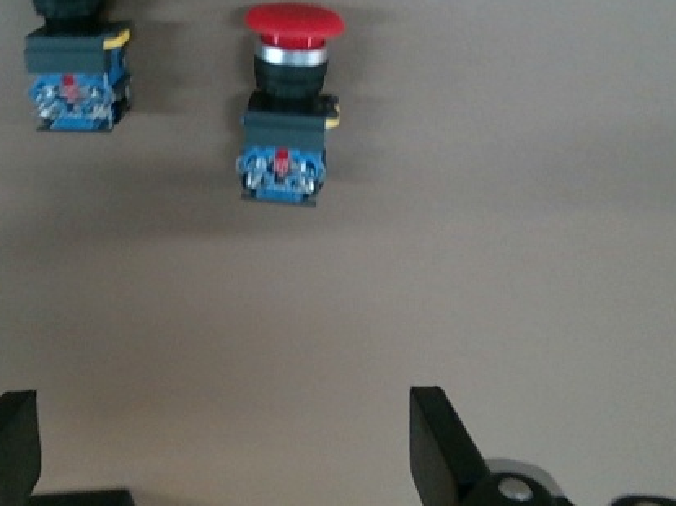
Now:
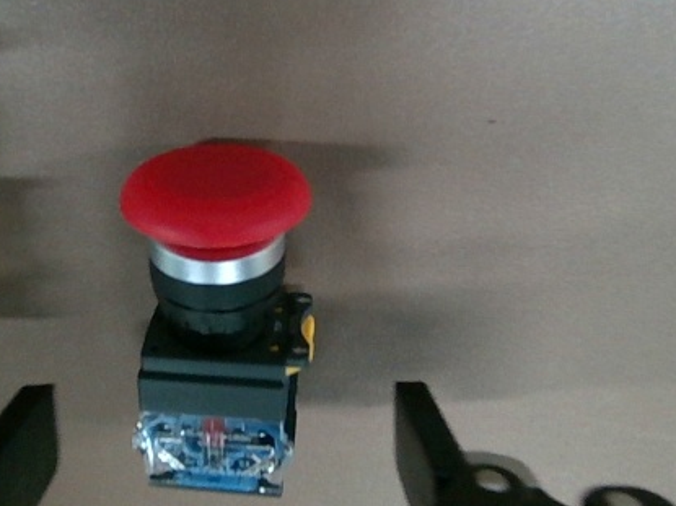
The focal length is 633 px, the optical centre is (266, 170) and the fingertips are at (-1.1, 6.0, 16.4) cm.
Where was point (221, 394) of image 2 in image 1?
[288, 134]
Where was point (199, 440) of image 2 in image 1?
[273, 166]
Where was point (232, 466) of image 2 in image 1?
[290, 184]
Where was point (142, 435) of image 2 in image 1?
[242, 164]
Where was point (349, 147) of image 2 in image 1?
[362, 10]
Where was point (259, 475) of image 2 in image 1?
[305, 192]
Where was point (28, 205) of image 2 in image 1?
[175, 40]
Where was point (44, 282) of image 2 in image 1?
[178, 89]
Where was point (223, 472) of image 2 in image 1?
[285, 189]
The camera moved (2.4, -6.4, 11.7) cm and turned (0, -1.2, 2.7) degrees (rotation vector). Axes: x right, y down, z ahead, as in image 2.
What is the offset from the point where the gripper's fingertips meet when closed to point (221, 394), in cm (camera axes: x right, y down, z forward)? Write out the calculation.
Same point in image 1: (288, 134)
Lens distortion: small
Without the rotation = (288, 134) rotated by (0, 1.2, -2.7) degrees = (300, 133)
Disparity in y = 133 − 394 = -261 px
Pixels from centre = 133 − 170 = -37 px
Depth = (focal length × move down − pixels from centre × move ahead) ÷ disparity = (633 × (-6.4) − (-37) × 11.7) ÷ (-261) = (-4051.2 − (-432.9)) ÷ (-261) = -3618.3 ÷ (-261) = 13.9 cm
Right of the camera = (x − centre x) × depth ÷ focal length = (221 − 266) × 13.9 ÷ 633 = -1.0 cm
Down from the camera = (y − centre y) × depth ÷ focal length = (394 − 170) × 13.9 ÷ 633 = 4.9 cm
From the fingertips = (right, down, depth) − fingertips = (-1.0, 4.9, 13.9) − (-1.1, 6.0, 16.4) = (0.1, -1.1, -2.5) cm
Between the fingers? maybe
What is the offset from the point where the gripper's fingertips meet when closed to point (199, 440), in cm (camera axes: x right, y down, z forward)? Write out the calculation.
Same point in image 1: (273, 166)
Lens distortion: small
Without the rotation = (273, 166) rotated by (0, 1.2, -2.7) degrees = (286, 165)
Disparity in y = 165 − 440 = -275 px
Pixels from centre = 165 − 170 = -5 px
Depth = (focal length × move down − pixels from centre × move ahead) ÷ disparity = (633 × (-6.4) − (-5) × 11.7) ÷ (-275) = (-4051.2 − (-58.5)) ÷ (-275) = -3992.7 ÷ (-275) = 14.5 cm
Right of the camera = (x − centre x) × depth ÷ focal length = (199 − 266) × 14.5 ÷ 633 = -1.5 cm
Down from the camera = (y − centre y) × depth ÷ focal length = (440 − 170) × 14.5 ÷ 633 = 6.2 cm
From the fingertips = (right, down, depth) − fingertips = (-1.5, 6.2, 14.5) − (-1.1, 6.0, 16.4) = (-0.4, 0.2, -1.9) cm
Between the fingers? yes
